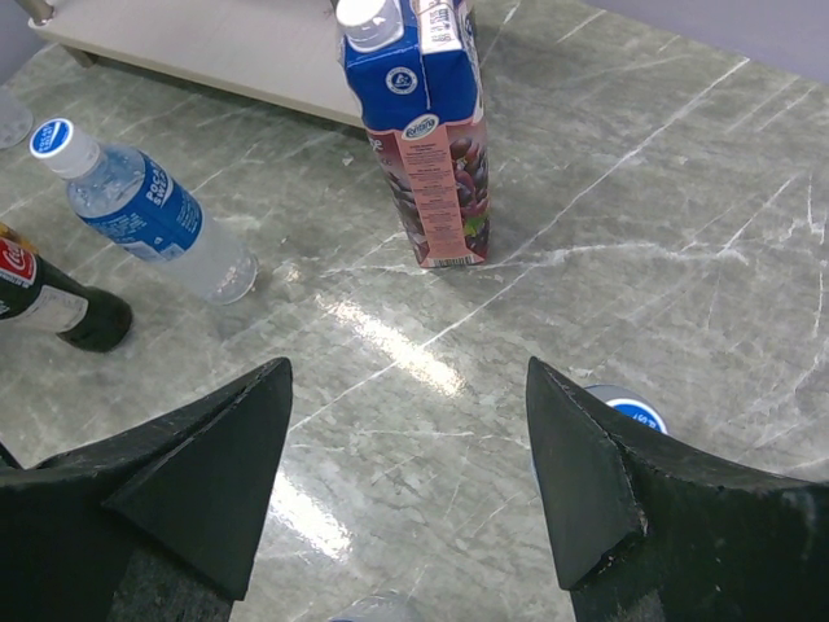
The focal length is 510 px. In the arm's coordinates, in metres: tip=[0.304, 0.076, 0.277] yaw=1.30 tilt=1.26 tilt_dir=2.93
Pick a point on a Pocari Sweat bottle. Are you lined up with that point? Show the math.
Pocari Sweat bottle: pixel (119, 191)
Spot straight below the gripper: (481, 460)
Error right in the image ≈ -0.220 m
Error up in the image ≈ 0.157 m
Image right, in the arm's axes = (cos(yaw), sin(yaw)) = (cos(1.30), sin(1.30)) = (0.267, 0.964)
Image up, in the arm's axes = (-sin(yaw), cos(yaw)) = (-0.964, 0.267)
Move = error right × image right + error up × image up = -0.220 × (0.267, 0.964) + 0.157 × (-0.964, 0.267) = (-0.210, -0.170) m
Goal = tip + move = (0.304, 0.076) + (-0.210, -0.170) = (0.094, -0.094) m
Length of the move = √((-0.210)² + (-0.170)²) = 0.270 m
Lined up (within 0.02 m)? 0.270 ≥ 0.02, so no
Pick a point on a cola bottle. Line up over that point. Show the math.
Cola bottle: pixel (42, 298)
Spot straight below the gripper: (481, 460)
Error right in the image ≈ -0.339 m
Error up in the image ≈ 0.117 m
Image right, in the arm's axes = (cos(yaw), sin(yaw)) = (cos(1.30), sin(1.30)) = (0.267, 0.964)
Image up, in the arm's axes = (-sin(yaw), cos(yaw)) = (-0.964, 0.267)
Move = error right × image right + error up × image up = -0.339 × (0.267, 0.964) + 0.117 × (-0.964, 0.267) = (-0.203, -0.296) m
Goal = tip + move = (0.304, 0.076) + (-0.203, -0.296) = (0.101, -0.220) m
Length of the move = √((-0.203)² + (-0.296)²) = 0.359 m
Lined up to begin with (within 0.02 m)? 0.359 ≥ 0.02, so no
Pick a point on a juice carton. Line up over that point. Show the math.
Juice carton: pixel (409, 57)
Spot straight below the gripper: (481, 460)
Error right in the image ≈ -0.011 m
Error up in the image ≈ 0.170 m
Image right, in the arm's axes = (cos(yaw), sin(yaw)) = (cos(1.30), sin(1.30)) = (0.267, 0.964)
Image up, in the arm's axes = (-sin(yaw), cos(yaw)) = (-0.964, 0.267)
Move = error right × image right + error up × image up = -0.011 × (0.267, 0.964) + 0.170 × (-0.964, 0.267) = (-0.167, 0.035) m
Goal = tip + move = (0.304, 0.076) + (-0.167, 0.035) = (0.137, 0.111) m
Length of the move = √((-0.167)² + 0.035²) = 0.171 m
Lined up to begin with (within 0.02 m)? 0.171 ≥ 0.02, so no
